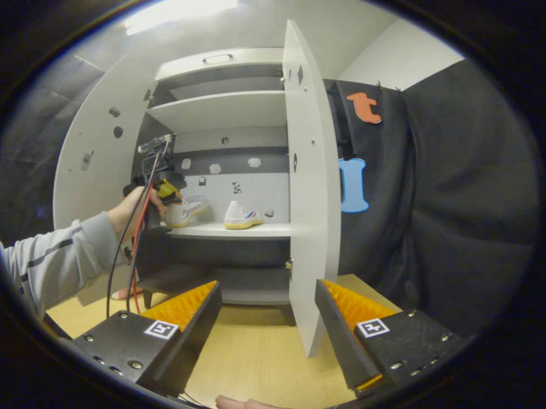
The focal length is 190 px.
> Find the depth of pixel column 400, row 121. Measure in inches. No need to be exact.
About 35 in
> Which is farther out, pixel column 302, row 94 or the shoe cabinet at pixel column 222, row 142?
The shoe cabinet at pixel column 222, row 142
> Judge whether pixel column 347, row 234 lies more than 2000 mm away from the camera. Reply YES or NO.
NO
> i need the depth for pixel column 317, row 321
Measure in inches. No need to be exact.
About 7 in
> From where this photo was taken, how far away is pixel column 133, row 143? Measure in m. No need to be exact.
About 0.43 m
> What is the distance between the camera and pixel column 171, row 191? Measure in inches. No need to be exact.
About 17 in
